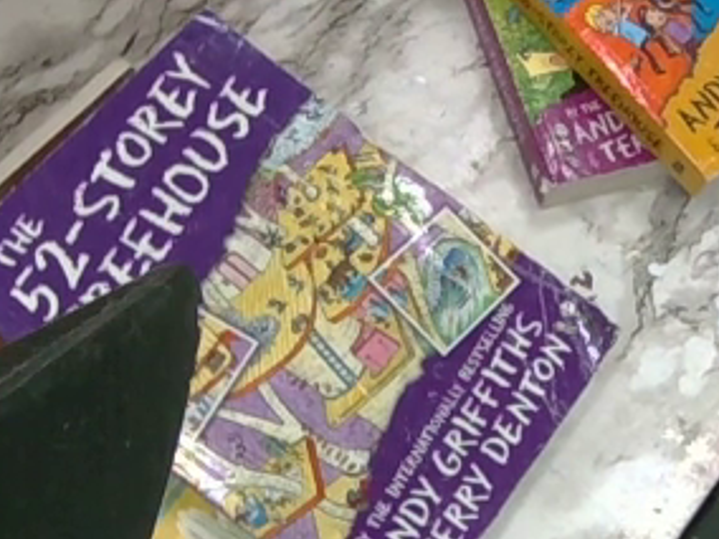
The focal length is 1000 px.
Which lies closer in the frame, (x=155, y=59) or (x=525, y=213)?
(x=155, y=59)

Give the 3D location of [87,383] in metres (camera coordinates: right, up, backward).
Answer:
(-0.030, -0.013, -0.121)

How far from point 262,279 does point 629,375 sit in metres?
0.155

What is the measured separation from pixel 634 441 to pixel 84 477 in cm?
30.8

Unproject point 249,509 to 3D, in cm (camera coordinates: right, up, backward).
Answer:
(-3.3, -7.6, -33.5)

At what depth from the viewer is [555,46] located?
0.415 metres

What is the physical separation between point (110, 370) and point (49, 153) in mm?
287

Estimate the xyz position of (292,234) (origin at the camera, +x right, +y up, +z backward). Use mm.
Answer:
(-23, 13, -360)

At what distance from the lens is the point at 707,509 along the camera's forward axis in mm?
387

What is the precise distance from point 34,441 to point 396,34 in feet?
1.183

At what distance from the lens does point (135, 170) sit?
0.364m

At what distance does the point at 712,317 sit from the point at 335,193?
0.172m

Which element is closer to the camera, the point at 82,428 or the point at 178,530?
the point at 82,428

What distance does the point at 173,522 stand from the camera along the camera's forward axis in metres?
0.351

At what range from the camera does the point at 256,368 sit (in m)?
0.347

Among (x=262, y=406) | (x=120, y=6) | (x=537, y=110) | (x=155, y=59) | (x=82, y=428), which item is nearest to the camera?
(x=82, y=428)

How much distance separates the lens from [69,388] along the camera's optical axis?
11.7 centimetres

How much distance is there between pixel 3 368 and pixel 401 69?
34.6cm

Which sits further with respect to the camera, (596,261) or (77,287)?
(596,261)

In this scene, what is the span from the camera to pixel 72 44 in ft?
1.423

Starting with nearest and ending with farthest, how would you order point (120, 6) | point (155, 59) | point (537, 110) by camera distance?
1. point (155, 59)
2. point (537, 110)
3. point (120, 6)

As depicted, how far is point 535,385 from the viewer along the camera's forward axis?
346 millimetres

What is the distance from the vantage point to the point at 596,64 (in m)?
0.401
